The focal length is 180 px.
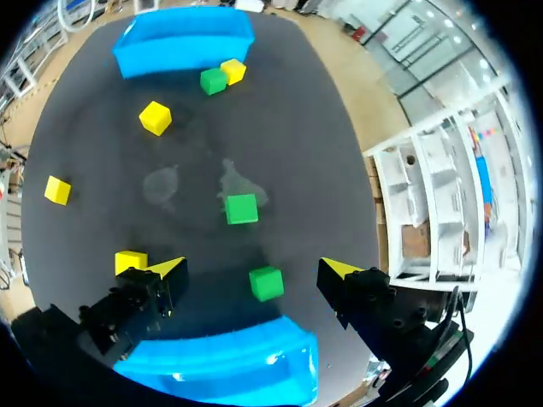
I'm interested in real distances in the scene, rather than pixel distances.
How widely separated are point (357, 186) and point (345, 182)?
2.8 centimetres

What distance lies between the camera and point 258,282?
0.579ft

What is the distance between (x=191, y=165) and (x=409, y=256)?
1653 mm

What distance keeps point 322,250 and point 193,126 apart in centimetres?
24.2

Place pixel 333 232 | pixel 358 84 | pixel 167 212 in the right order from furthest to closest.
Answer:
pixel 358 84 → pixel 333 232 → pixel 167 212

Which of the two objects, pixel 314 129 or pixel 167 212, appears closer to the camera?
pixel 167 212

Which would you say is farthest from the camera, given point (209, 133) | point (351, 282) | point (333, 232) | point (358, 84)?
point (358, 84)

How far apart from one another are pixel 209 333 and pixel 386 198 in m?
1.459

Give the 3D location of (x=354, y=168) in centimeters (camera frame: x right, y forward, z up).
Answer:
(14.2, 28.2, 5.9)

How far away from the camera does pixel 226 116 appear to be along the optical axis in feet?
0.731

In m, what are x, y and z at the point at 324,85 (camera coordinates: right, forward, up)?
(0.111, 0.299, 0.236)

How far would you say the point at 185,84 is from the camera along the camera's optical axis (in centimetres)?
21.0

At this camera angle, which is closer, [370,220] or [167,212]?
[167,212]

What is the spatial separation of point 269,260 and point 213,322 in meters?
0.108

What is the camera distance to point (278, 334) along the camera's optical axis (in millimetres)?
167

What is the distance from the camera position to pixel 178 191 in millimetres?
189

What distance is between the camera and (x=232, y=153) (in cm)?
21.8

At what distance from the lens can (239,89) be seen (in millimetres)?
237

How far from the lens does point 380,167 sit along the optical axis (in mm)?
1251

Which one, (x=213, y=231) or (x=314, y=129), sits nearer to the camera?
(x=213, y=231)

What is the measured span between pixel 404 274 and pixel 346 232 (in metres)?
1.441

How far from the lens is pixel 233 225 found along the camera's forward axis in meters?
0.205

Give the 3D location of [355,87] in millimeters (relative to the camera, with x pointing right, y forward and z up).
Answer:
(915, 1482, 1216)
